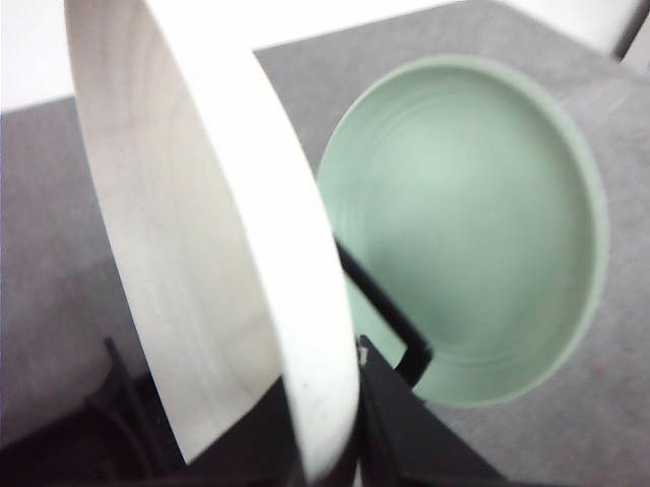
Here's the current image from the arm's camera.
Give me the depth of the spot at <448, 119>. 274 mm
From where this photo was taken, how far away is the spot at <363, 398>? 98 mm
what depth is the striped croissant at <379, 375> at I can't see the striped croissant here.
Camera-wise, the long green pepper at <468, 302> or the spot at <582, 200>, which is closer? I'd need a view that shows the long green pepper, and this one doesn't.
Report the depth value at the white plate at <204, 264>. 189 mm
